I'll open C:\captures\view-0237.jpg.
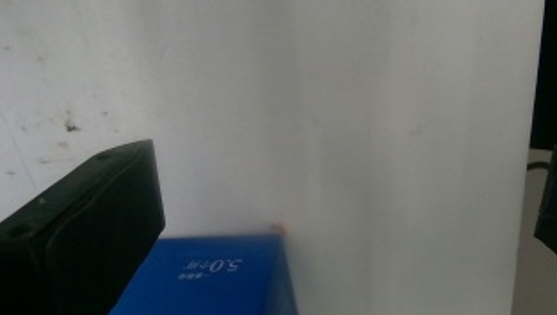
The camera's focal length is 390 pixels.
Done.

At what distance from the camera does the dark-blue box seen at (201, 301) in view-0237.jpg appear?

~8.0 in.

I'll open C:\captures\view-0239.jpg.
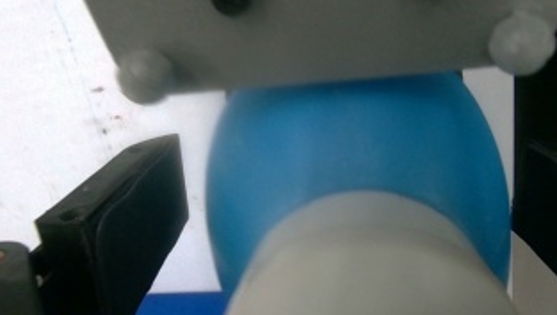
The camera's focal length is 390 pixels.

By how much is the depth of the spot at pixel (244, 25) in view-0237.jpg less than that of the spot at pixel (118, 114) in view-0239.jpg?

4.1 in.

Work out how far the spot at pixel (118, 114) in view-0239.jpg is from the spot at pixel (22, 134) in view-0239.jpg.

~3.4 in.

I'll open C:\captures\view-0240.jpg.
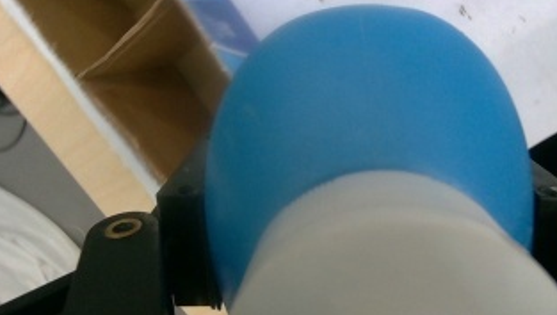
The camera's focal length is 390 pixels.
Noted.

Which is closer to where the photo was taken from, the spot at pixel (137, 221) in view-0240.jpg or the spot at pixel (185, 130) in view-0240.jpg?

The spot at pixel (137, 221) in view-0240.jpg.

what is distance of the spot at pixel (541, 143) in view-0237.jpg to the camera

~12.3 in.

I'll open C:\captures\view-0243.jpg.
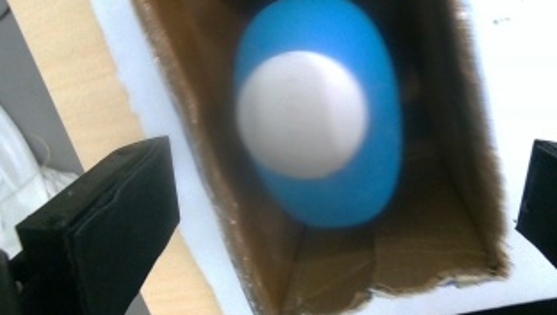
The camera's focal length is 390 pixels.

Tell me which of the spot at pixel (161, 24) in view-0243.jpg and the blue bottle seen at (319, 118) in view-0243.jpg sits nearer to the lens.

The blue bottle seen at (319, 118) in view-0243.jpg.

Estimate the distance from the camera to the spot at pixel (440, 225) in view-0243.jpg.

~6.2 in.

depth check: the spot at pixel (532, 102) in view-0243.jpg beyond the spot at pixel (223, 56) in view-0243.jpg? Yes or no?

Yes.

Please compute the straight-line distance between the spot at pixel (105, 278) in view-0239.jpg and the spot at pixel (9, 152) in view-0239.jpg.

~12.5 in.

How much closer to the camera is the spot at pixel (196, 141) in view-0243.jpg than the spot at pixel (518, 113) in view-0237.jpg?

2.1 in.

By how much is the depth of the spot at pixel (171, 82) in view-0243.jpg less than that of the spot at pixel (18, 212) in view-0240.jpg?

48.6 in.

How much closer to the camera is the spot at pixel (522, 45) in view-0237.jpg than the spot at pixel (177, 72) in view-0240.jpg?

10.0 in.

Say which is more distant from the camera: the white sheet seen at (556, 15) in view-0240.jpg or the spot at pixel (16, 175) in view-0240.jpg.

The spot at pixel (16, 175) in view-0240.jpg.

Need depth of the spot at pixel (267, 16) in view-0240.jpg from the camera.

~16.1 in.

